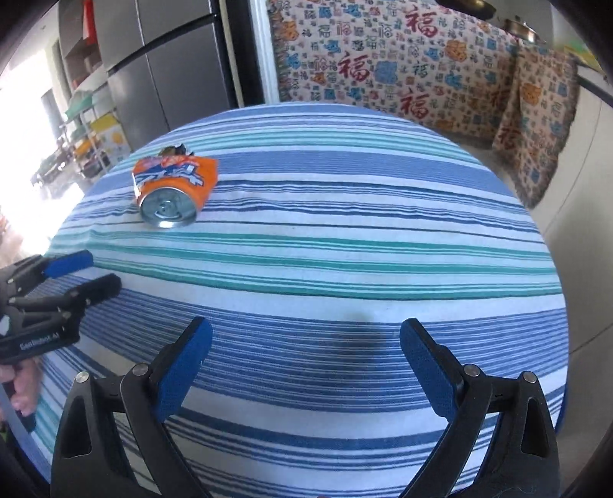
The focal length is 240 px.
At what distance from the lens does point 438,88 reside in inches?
23.43

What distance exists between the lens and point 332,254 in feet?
0.525

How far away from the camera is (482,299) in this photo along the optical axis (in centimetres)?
12.7

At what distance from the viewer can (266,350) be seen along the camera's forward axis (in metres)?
0.123

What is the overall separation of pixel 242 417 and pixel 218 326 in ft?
0.186

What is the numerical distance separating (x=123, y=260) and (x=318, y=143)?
25.1 cm

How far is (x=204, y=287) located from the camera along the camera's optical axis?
15.1 centimetres

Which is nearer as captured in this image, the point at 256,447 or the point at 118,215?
the point at 256,447

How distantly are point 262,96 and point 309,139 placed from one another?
719 mm

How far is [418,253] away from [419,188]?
0.082 m

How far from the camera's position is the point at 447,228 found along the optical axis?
16.8 cm

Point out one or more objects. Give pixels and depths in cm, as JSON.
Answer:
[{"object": "orange can", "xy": [174, 188], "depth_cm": 17.1}]

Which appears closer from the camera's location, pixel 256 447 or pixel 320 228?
pixel 256 447

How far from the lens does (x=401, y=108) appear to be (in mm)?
717

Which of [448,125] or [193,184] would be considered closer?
[193,184]

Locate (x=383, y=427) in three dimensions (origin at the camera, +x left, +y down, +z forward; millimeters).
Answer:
(-42, 89, 93)

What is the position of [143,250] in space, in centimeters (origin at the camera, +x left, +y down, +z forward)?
(14.4, -0.4, 17.9)

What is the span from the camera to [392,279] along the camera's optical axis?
144mm
